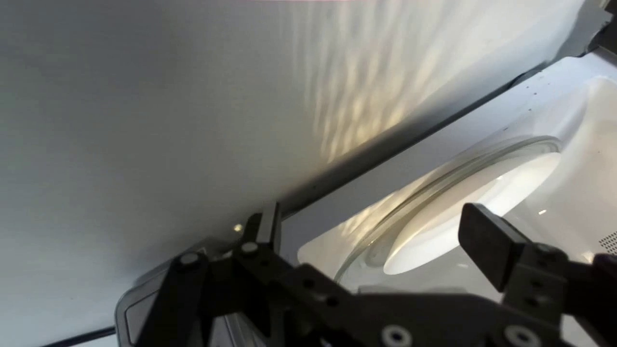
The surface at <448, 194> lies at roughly 27.4cm from the camera.
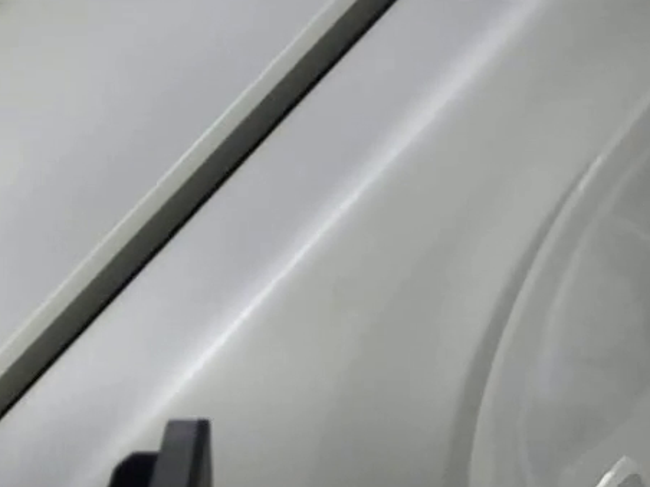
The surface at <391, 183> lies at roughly 18.9cm from the camera.
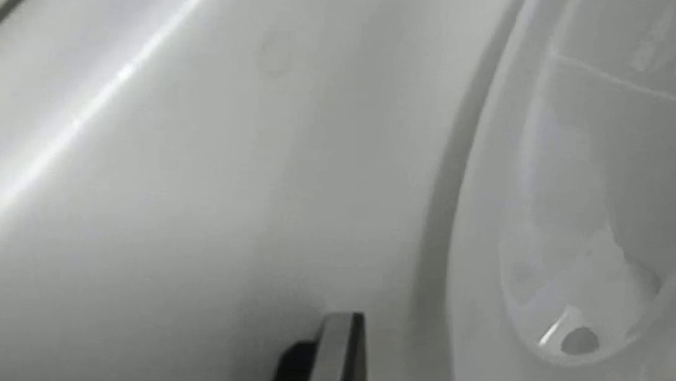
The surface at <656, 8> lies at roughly 17.9cm from the camera.
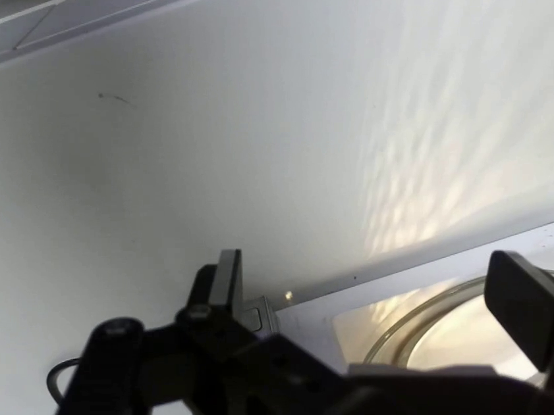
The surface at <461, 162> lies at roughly 40.8cm from the camera.
